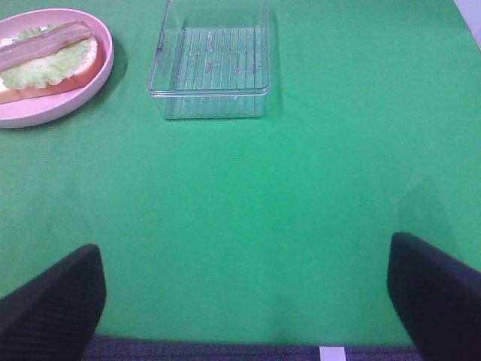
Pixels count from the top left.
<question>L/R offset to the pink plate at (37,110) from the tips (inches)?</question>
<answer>It comes to 9.2 inches left.</answer>
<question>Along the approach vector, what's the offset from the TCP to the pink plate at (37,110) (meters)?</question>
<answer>That'd be 0.350 meters.</answer>
